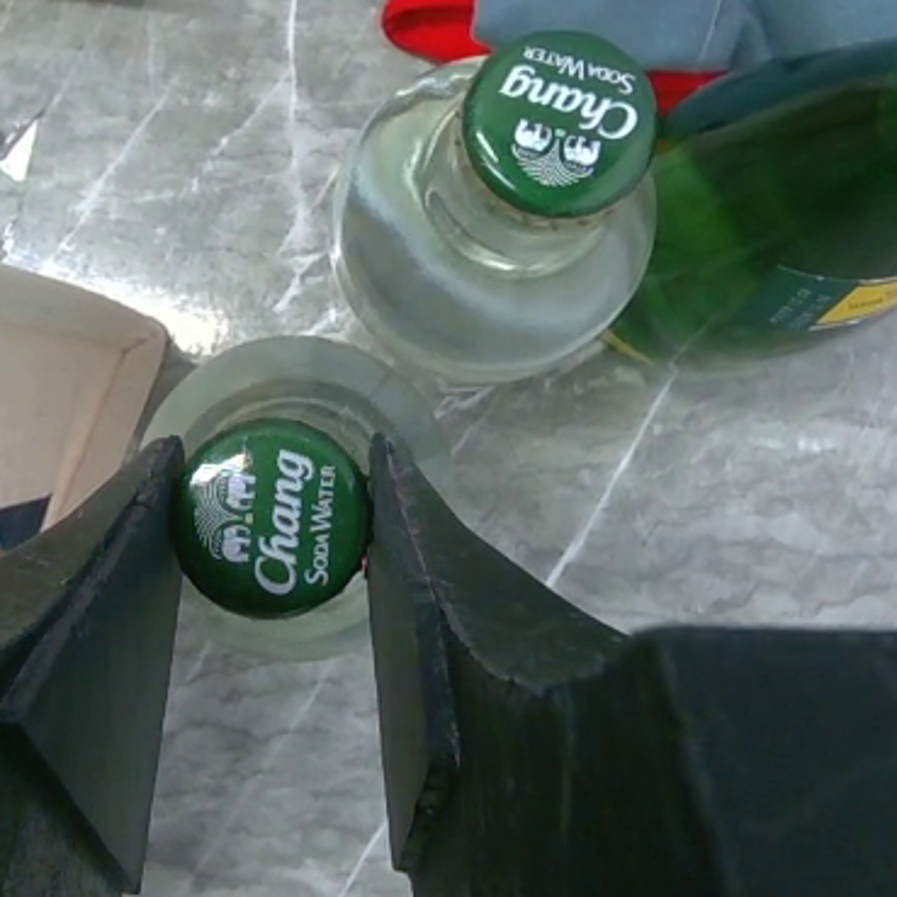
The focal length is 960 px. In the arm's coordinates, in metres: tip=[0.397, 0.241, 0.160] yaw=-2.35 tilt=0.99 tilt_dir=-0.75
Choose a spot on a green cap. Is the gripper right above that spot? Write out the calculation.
Green cap: at (557, 108)
Where the gripper would land: (273, 465)
Error right in the image ≈ 0.041 m
Error up in the image ≈ 0.047 m
Image right, in the arm's axes = (cos(yaw), sin(yaw)) = (cos(-2.35), sin(-2.35)) = (-0.703, -0.711)
Image up, in the arm's axes = (-sin(yaw), cos(yaw)) = (0.711, -0.703)
Move = error right · image right + error up · image up = 0.041 · (-0.703, -0.711) + 0.047 · (0.711, -0.703) = (0.005, -0.062) m
New position = tip + move = (0.397, 0.241) + (0.005, -0.062) = (0.402, 0.179) m
Length of the move = √(0.005² + (-0.062)²) = 0.062 m
Lined up (within 0.02 m)? 0.062 ≥ 0.02, so no
